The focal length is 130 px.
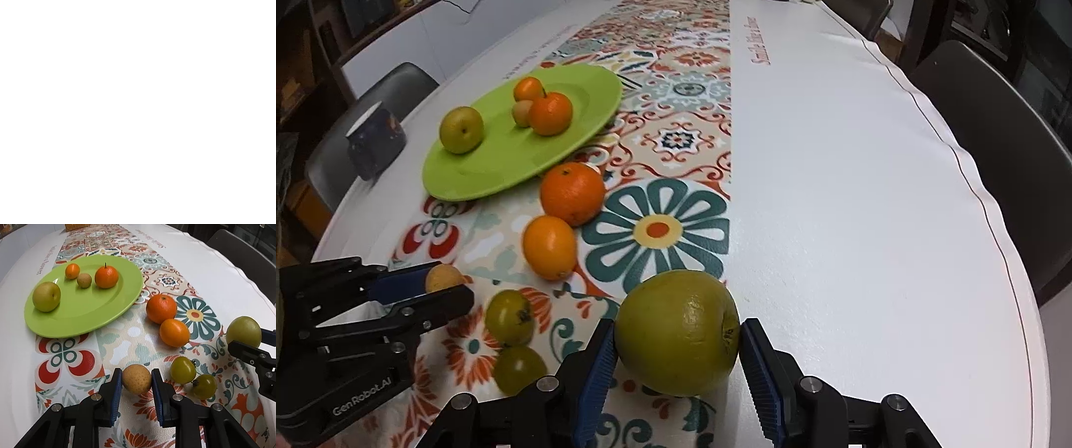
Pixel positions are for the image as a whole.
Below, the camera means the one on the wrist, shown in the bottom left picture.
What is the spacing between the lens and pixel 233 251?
34.5cm

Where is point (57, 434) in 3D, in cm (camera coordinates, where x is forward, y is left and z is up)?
(4.4, 3.9, -4.8)

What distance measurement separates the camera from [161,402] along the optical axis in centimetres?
7.4

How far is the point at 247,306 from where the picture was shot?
0.228 metres

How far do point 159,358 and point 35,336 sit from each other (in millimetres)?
188

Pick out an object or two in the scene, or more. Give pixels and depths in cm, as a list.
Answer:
- small tan round fruit (137, 379): 10.6 cm
- yellow-green pear (46, 296): 15.7 cm
- green plate (85, 314): 17.9 cm

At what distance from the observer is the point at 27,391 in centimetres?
12.2

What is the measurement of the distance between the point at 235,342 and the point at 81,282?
0.782ft

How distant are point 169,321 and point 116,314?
0.213 ft

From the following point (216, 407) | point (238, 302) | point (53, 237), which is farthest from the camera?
point (53, 237)

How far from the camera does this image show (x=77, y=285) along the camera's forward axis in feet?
0.725

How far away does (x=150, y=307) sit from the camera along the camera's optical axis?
166 millimetres

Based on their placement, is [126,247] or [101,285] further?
[126,247]

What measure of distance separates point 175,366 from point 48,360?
159mm

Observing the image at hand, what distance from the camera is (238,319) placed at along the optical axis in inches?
5.13

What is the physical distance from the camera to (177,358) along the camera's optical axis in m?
0.134

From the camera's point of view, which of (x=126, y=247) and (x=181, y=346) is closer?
(x=181, y=346)

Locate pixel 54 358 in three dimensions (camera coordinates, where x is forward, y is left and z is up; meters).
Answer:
(0.151, 0.109, -0.029)
